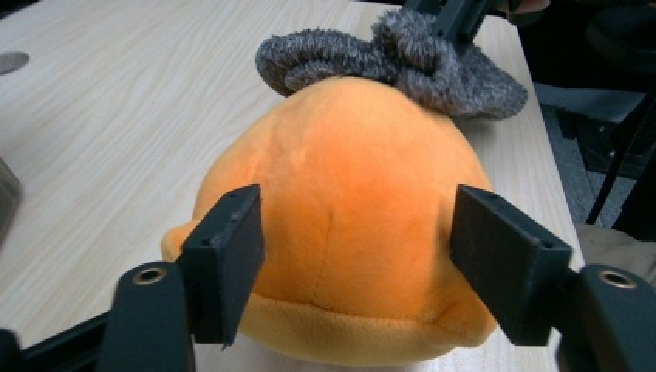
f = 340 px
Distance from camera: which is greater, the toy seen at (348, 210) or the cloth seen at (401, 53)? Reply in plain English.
The cloth, by depth.
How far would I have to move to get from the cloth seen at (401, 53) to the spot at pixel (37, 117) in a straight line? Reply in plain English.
Roughly 0.306m.
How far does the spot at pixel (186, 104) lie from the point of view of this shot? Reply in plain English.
The spot at pixel (186, 104) sits about 0.293m away.
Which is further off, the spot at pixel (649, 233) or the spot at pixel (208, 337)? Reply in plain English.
The spot at pixel (649, 233) sits farther back.
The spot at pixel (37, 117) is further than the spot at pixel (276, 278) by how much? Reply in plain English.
About 0.182m further away.
